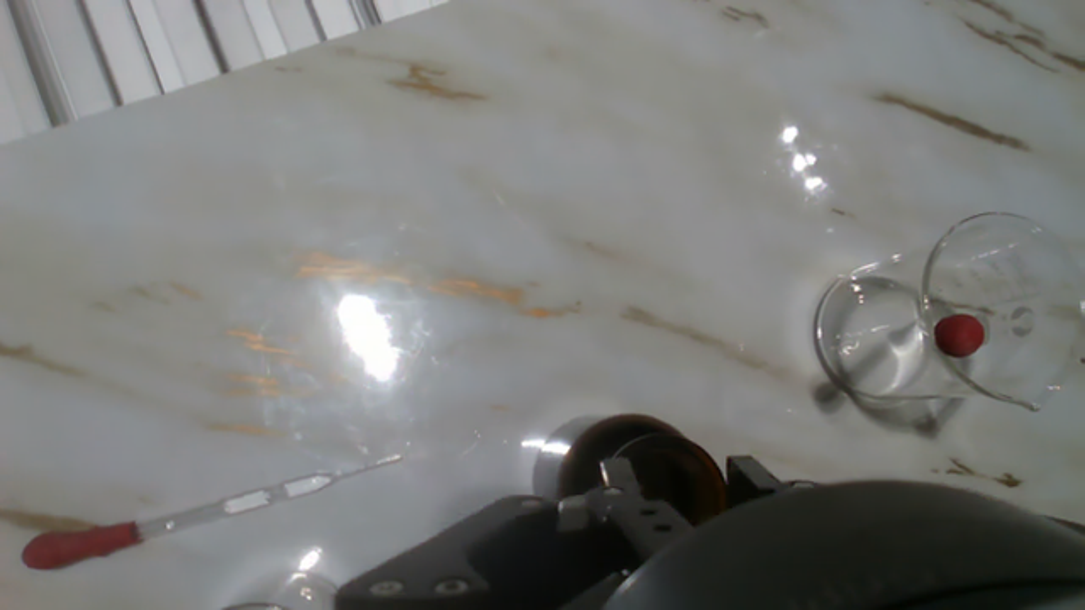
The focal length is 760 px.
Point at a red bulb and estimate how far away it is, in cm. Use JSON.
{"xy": [958, 331], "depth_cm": 24.5}
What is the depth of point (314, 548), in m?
0.32
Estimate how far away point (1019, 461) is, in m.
0.38
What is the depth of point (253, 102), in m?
0.34
